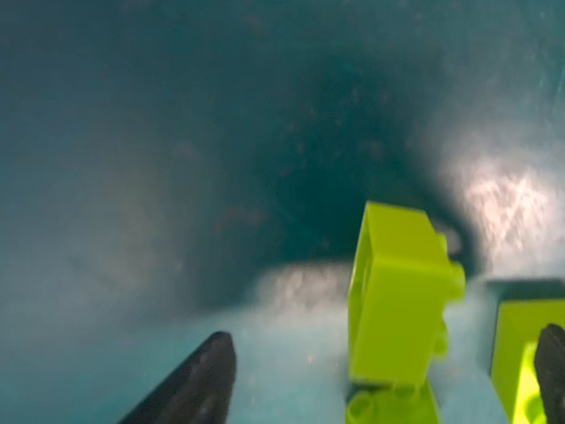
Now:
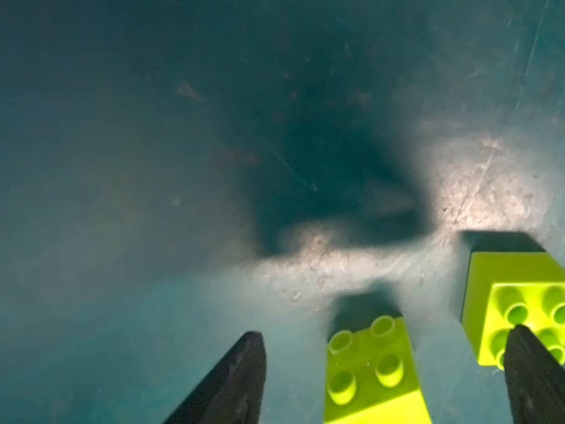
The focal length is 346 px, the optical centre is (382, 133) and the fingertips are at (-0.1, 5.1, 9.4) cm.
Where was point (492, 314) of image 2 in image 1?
[526, 375]
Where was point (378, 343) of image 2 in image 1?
[400, 408]
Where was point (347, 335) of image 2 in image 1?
[366, 398]
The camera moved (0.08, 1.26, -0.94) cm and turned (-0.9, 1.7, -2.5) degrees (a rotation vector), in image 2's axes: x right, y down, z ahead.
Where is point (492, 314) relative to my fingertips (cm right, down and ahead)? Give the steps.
Match in image 1: (526, 375)
Lens distortion: small
With the camera's turn undone = (526, 375) rotated by (0.9, -1.7, 2.5) degrees = (502, 370)
Disparity in y = 370 - 314 = 56 px
Pixels from centre = 370 - 133 = 237 px
Depth = (focal length × move down - pixels from centre × move ahead) / disparity = (346 × 1.26 - 237 × (-0.94)) / 56 = (435.96 - (-222.78)) / 56 = 658.74 / 56 = 11.8 cm
Right of the camera ≈ 3.8 cm
Down from the camera ≈ 5.7 cm
From the fingertips = (right, down, depth) - fingertips = (3.8, 5.7, 11.8) - (-0.1, 5.1, 9.4) = (3.9, 0.6, 2.4) cm
Between the fingers? no
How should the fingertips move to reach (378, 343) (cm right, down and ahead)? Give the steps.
Match in image 1: (400, 408)
Lens distortion: small
With the camera's turn undone = (400, 408) rotated by (0.9, -1.7, 2.5) degrees = (378, 399)
Disparity in y = 399 - 343 = 56 px
Pixels from centre = 399 - 133 = 266 px
Depth = (focal length × move down - pixels from centre × move ahead) / disparity = (346 × 1.26 - 266 × (-0.94)) / 56 = (435.96 - (-250.04)) / 56 = 686 / 56 = 12.2 cm
Right of the camera ≈ -0.1 cm
Down from the camera ≈ 6.9 cm
From the fingertips = (right, down, depth) - fingertips = (-0.1, 6.9, 12.2) - (-0.1, 5.1, 9.4) = (0.0, 1.8, 2.8) cm
Between the fingers? no
